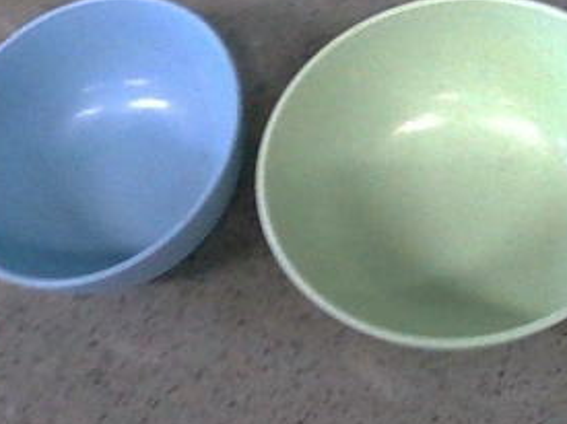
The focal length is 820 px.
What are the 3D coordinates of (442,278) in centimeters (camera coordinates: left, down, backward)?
(-6.1, 2.7, -32.7)

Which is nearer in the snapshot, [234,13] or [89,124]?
[89,124]

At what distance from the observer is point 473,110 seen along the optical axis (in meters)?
0.34

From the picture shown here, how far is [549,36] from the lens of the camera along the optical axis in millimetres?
306

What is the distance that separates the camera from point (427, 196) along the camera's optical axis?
0.34 metres

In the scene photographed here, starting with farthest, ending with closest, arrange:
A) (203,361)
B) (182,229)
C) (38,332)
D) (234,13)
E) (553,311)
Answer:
(234,13) → (38,332) → (203,361) → (182,229) → (553,311)

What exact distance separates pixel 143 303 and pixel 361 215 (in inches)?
3.97

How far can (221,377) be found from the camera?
13.02 inches

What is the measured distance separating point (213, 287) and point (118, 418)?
69 millimetres

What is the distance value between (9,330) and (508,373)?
0.21 metres

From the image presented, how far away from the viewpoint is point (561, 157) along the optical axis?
1.073 feet

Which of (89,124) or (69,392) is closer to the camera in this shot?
(69,392)

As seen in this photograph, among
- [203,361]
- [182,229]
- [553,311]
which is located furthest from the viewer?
[203,361]

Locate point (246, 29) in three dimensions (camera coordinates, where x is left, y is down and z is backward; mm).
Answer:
(18, -86, -400)

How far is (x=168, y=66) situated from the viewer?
1.189ft

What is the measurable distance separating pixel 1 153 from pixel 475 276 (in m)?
0.21

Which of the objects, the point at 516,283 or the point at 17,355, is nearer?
the point at 516,283

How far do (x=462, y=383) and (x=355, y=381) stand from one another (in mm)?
40

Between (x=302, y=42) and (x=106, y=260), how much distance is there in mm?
135

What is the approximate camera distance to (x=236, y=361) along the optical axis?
332 millimetres

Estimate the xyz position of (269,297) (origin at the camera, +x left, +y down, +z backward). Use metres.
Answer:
(0.006, 0.036, -0.341)

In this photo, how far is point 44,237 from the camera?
1.161ft

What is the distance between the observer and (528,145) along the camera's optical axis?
13.14 inches
